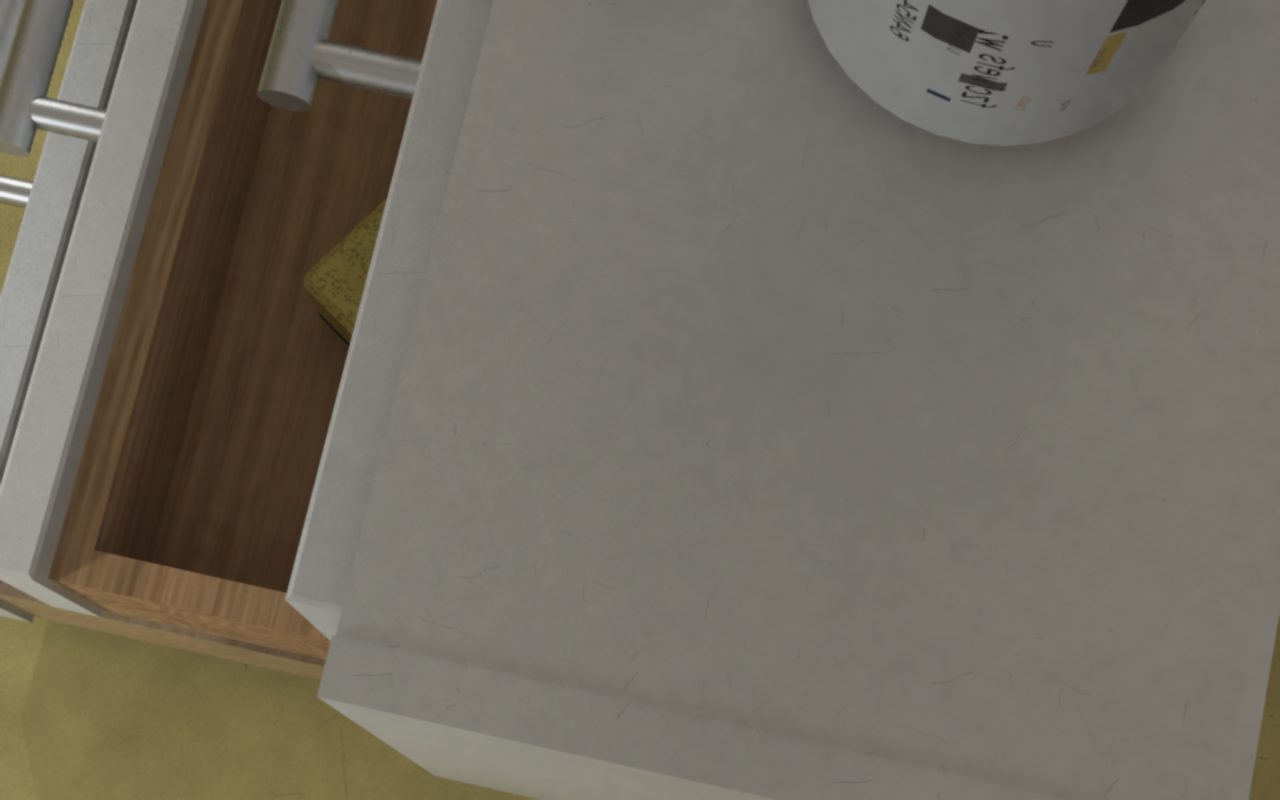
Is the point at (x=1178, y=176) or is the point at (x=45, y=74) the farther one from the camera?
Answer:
The point at (x=45, y=74)
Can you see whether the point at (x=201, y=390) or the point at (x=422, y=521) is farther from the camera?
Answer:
The point at (x=201, y=390)
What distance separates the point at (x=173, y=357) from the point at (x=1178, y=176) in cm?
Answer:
23.9 cm
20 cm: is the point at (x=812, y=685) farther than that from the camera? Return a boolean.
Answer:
True
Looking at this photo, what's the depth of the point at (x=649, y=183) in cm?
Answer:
41.1 cm
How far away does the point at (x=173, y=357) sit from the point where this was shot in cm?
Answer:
53.8 cm
